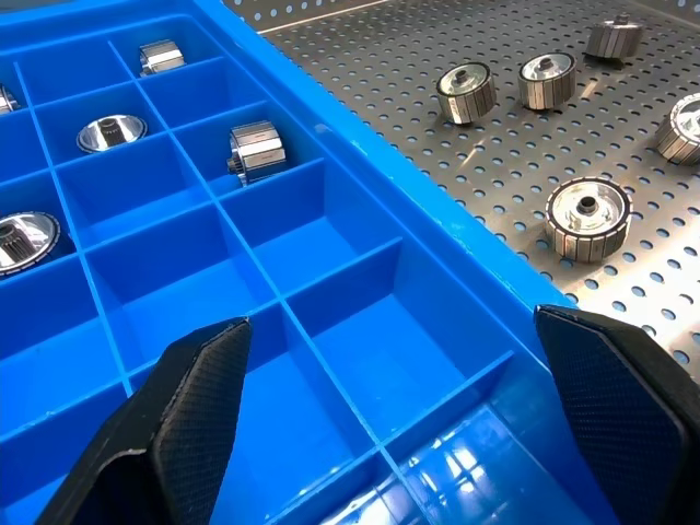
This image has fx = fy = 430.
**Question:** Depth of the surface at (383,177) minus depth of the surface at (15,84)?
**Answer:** -0.077 m

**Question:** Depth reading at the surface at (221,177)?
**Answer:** 0.230 m

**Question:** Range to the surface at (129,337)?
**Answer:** 0.161 m

